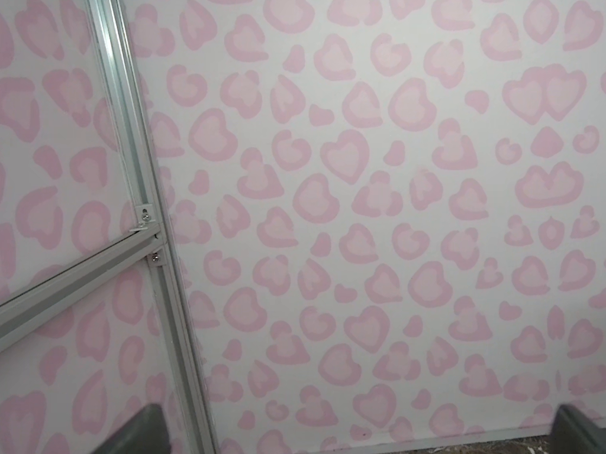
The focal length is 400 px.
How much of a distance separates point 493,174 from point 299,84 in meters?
0.318

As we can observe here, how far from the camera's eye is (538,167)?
55.6cm

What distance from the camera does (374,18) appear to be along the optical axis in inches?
21.44

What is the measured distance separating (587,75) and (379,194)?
0.345 meters

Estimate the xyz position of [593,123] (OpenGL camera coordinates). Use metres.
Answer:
(0.433, 0.144, -0.530)

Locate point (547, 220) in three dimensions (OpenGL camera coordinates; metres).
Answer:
(0.379, 0.009, -0.571)

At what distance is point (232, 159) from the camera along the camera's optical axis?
2.025ft

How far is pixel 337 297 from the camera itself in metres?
0.646

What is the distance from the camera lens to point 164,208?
0.645 metres

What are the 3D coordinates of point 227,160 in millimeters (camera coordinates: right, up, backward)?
(-110, 96, -619)

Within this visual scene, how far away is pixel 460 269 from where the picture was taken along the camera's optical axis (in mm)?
608

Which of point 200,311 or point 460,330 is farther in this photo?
point 200,311

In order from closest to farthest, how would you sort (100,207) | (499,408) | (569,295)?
(100,207) → (569,295) → (499,408)

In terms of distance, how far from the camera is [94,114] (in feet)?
1.826

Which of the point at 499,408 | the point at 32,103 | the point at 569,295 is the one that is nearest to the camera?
the point at 32,103

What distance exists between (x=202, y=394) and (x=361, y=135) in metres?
0.479

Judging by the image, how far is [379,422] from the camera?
0.687m

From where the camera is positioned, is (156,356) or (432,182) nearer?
(432,182)

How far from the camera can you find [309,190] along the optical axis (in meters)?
0.614

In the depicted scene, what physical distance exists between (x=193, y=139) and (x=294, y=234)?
0.664ft

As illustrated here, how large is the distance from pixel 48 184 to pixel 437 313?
54.7 centimetres

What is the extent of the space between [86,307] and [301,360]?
32.4cm

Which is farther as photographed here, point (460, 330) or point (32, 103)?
point (460, 330)
